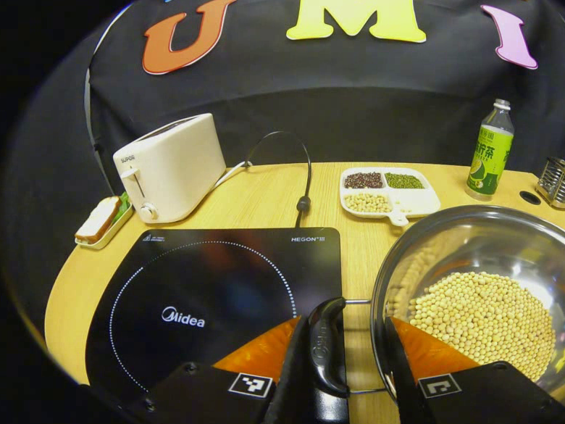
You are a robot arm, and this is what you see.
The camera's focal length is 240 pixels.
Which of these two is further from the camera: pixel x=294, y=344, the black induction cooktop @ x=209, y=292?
The black induction cooktop @ x=209, y=292
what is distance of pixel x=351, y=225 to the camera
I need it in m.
Approx. 0.290 m
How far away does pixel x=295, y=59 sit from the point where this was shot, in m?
Approx. 0.454 m
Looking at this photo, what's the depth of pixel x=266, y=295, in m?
Approx. 0.180 m
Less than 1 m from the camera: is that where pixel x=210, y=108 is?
Yes
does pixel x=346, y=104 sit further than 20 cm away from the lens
Yes
